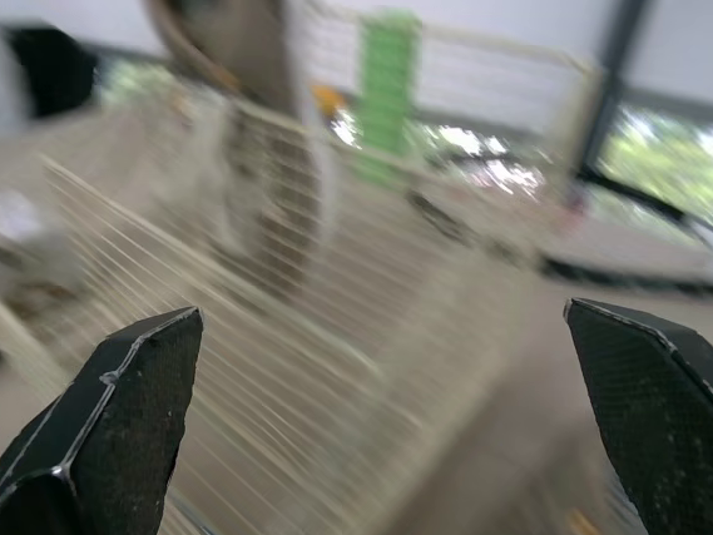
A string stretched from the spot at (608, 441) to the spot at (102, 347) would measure 9 centimeters.
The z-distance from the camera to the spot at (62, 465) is 6 centimeters.
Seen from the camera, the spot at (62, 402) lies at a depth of 6 centimeters.
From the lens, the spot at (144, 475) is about 7 centimeters away.
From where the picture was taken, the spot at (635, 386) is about 8 centimeters away.
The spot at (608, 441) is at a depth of 9 centimeters.
